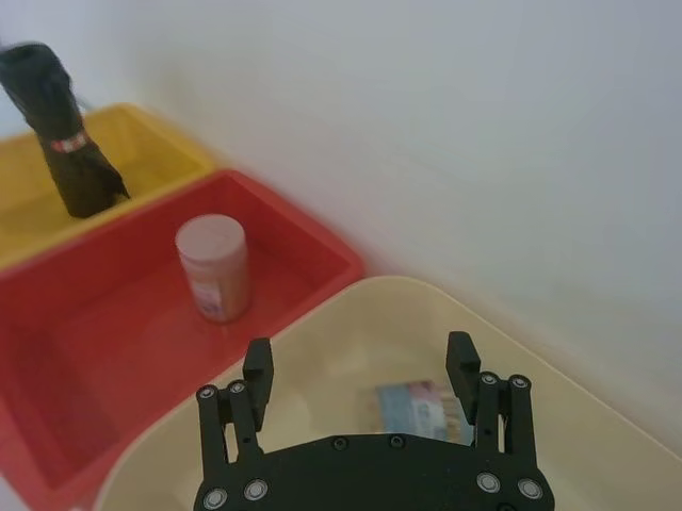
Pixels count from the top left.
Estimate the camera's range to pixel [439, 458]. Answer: 4.1 inches.
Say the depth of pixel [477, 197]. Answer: 10.1 inches.
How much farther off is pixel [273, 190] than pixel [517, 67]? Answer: 7.5 inches.
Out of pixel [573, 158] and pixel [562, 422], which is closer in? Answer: Pixel [573, 158].
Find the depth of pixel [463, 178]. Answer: 10.1 inches.
